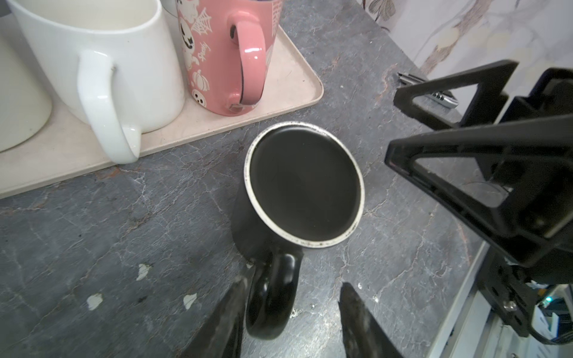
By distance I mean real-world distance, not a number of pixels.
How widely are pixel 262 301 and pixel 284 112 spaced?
0.208 metres

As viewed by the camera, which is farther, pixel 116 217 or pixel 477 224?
pixel 116 217

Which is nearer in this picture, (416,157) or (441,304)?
(416,157)

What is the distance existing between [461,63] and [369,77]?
297 mm

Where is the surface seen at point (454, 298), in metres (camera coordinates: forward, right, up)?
(0.235, 0.189, -0.134)

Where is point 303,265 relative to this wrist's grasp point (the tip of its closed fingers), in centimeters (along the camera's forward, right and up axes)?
(10.0, 1.0, -3.0)

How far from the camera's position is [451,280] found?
246 millimetres

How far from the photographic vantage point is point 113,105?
0.126m

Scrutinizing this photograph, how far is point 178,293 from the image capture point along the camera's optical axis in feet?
0.504

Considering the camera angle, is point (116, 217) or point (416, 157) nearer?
point (416, 157)

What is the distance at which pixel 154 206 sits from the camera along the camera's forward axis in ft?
0.568

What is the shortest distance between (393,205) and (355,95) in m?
0.187

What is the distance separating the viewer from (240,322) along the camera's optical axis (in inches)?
3.40

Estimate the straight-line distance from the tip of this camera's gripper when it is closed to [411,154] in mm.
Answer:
90

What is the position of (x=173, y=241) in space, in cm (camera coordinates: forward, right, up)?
(16.7, -10.0, -5.1)

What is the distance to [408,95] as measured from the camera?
0.584 feet

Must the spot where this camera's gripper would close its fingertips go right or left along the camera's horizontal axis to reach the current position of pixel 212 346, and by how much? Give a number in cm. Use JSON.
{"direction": "left", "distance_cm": 2.4}

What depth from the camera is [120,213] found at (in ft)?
0.535

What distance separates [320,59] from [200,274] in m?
0.355

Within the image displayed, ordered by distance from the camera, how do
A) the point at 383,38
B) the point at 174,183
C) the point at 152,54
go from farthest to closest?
the point at 383,38 → the point at 174,183 → the point at 152,54

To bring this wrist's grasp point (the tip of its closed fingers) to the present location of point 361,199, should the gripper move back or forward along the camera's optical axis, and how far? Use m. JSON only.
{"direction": "forward", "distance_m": 0.032}

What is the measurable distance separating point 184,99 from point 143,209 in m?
0.111

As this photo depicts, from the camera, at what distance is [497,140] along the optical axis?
0.272 feet

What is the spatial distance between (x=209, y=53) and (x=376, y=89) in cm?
31.3

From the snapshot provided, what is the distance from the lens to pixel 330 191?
0.423 ft

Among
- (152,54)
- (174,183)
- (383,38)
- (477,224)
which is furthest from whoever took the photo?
(383,38)

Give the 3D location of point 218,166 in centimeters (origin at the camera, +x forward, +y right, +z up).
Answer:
(20.8, -7.7, 1.1)
